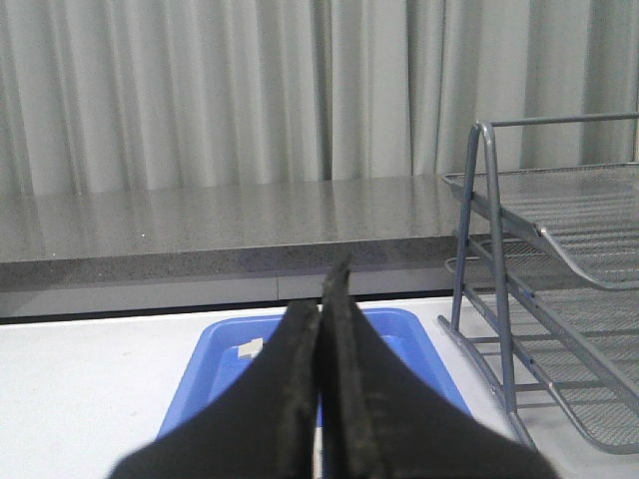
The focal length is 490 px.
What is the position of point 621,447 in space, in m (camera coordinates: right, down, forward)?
(0.215, 0.165, 0.351)

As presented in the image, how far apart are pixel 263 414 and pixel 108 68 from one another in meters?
1.34

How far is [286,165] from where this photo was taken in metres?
1.31

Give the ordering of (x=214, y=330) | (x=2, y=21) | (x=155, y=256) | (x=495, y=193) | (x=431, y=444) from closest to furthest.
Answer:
(x=431, y=444) < (x=495, y=193) < (x=214, y=330) < (x=155, y=256) < (x=2, y=21)

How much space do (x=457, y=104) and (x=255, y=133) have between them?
0.52m

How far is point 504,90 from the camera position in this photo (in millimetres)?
1248

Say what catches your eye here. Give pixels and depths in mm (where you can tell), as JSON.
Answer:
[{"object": "grey counter", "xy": [201, 226]}, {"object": "blue tray", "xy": [419, 334], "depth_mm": 563}]

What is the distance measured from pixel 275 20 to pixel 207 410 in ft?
4.11

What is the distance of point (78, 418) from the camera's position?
1.613 ft

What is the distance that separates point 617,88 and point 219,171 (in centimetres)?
104.0

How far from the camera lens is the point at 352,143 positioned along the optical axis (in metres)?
1.29

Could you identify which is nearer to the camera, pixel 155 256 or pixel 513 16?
pixel 155 256

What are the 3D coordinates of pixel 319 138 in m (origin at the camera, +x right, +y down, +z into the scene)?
(-0.004, -0.205, 1.263)

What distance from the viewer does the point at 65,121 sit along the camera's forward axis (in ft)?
4.14

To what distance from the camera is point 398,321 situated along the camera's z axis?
614 millimetres

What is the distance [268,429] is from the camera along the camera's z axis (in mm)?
67

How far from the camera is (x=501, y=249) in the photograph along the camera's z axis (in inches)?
17.34

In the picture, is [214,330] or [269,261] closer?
[214,330]
